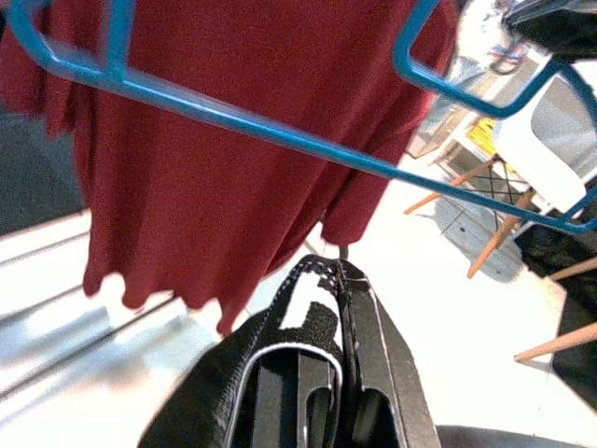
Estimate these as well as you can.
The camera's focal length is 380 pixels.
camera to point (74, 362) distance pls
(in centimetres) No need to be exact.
72 centimetres.
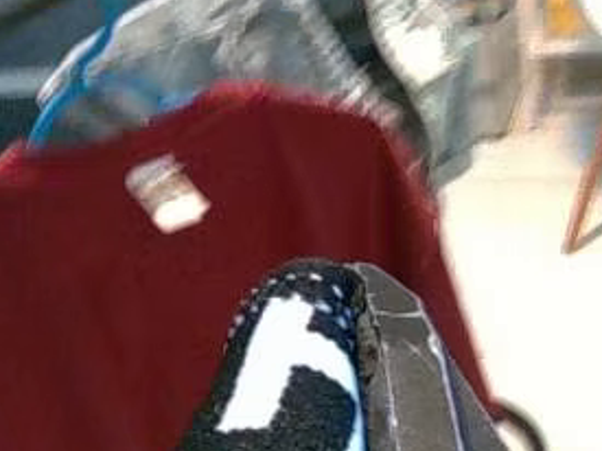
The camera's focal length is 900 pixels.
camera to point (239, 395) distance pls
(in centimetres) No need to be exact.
7 centimetres.
